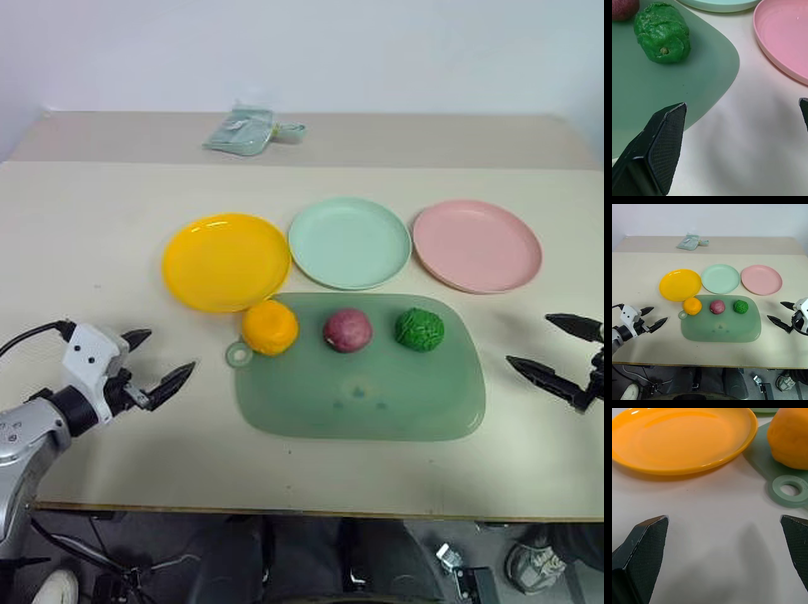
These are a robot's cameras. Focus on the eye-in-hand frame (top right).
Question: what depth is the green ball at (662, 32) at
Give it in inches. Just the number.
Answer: 6.1

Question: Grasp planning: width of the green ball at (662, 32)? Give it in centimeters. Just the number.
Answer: 5.2

